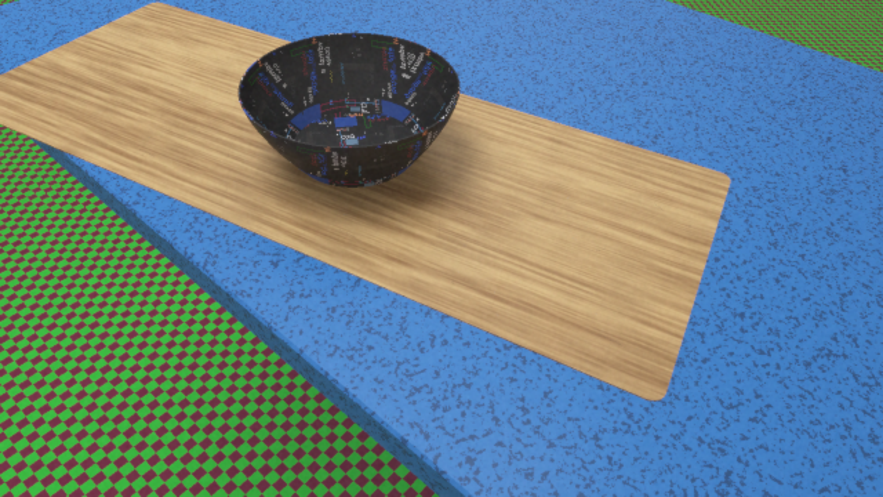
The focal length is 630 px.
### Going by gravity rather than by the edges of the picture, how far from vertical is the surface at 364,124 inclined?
90°

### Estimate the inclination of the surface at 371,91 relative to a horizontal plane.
57°

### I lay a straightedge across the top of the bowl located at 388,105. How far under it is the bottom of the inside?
6 cm

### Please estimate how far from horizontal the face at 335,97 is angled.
56°

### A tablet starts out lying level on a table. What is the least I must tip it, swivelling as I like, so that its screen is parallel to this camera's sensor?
45°

